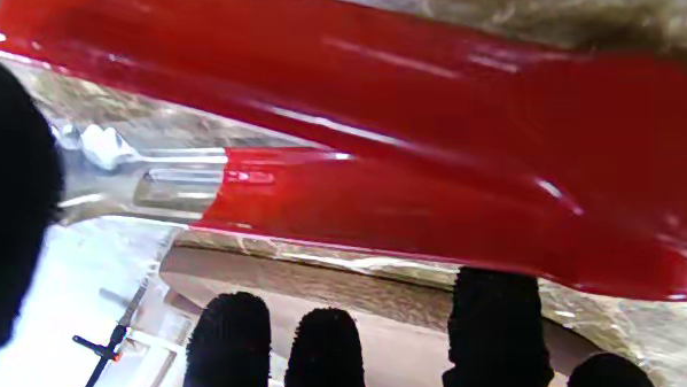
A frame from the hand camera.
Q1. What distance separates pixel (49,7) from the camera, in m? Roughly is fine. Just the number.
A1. 0.11

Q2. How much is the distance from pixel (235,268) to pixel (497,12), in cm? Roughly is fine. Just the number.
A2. 19

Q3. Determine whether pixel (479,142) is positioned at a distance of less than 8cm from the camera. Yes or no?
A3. No.

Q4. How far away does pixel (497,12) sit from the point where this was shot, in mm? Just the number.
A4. 99

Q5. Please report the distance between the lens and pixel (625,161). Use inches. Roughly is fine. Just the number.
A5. 4

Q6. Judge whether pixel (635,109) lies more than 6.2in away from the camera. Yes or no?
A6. No.

